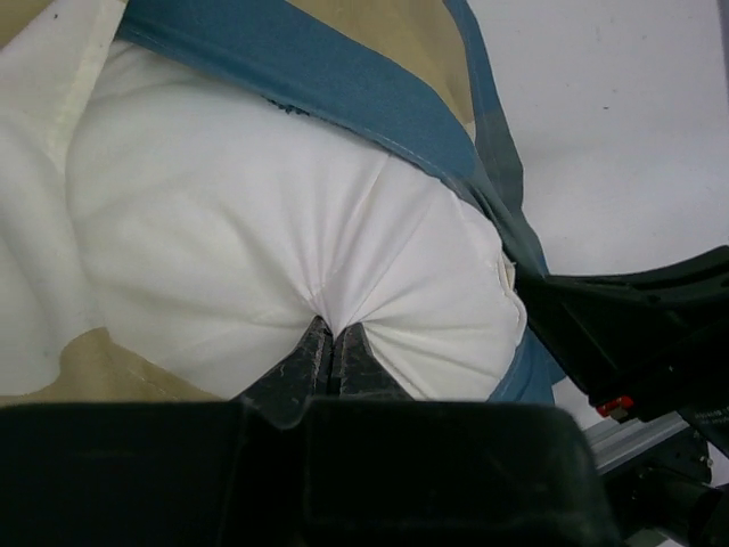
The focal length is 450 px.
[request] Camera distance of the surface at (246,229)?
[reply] approximately 6.6 inches
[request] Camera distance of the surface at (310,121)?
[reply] approximately 7.1 inches
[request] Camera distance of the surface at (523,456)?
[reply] approximately 1.3 inches
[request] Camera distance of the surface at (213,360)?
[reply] approximately 6.8 inches
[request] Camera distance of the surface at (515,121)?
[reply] approximately 15.1 inches
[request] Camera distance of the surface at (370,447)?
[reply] approximately 1.3 inches
